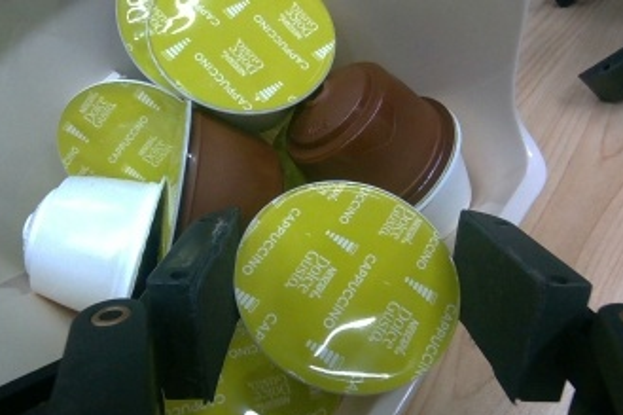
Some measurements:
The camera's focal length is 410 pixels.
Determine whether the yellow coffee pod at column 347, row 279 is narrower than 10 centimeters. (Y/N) Y.
